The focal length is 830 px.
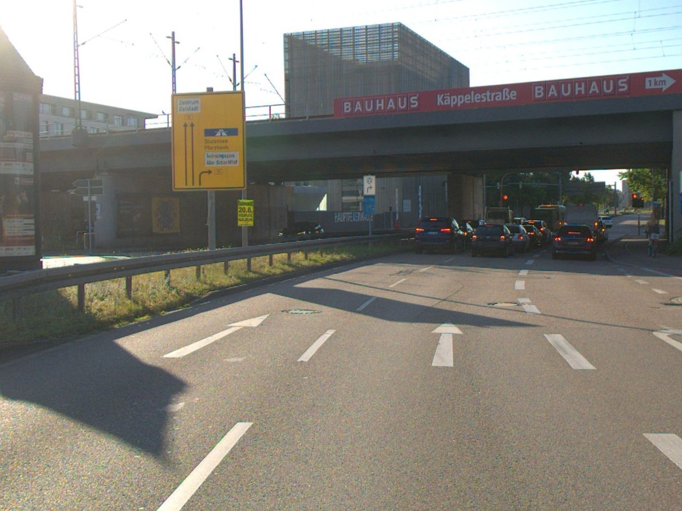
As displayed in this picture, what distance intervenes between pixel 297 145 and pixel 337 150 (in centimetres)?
259

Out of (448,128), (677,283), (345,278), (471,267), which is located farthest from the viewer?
(448,128)

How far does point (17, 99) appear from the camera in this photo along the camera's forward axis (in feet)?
59.8

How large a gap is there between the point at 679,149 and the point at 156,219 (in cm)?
3687

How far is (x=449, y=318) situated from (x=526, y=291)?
20.1 feet

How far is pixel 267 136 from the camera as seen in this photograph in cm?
4914

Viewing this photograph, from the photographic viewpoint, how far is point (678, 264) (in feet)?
96.1

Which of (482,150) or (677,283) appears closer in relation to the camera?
(677,283)

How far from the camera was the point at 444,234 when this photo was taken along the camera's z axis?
39.2 meters

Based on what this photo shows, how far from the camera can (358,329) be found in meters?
12.4

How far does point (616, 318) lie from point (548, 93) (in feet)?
87.1

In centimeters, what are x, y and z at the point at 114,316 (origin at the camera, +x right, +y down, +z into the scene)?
(-354, 91, 1316)

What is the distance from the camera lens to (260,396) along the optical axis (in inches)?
297

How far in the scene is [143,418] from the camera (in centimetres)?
665

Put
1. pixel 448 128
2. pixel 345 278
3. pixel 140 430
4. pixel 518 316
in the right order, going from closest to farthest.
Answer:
pixel 140 430 → pixel 518 316 → pixel 345 278 → pixel 448 128

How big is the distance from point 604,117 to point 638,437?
35.8 metres

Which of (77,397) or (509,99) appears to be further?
(509,99)

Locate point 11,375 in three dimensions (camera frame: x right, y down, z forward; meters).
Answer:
(-3.26, 1.13, 8.40)

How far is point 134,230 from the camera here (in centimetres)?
5698

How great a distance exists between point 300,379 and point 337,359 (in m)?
1.35

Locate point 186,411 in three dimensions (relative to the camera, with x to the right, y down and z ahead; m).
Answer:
(-1.27, 1.22, 6.94)

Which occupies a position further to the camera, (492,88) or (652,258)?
(492,88)

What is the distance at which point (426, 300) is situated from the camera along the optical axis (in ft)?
57.0
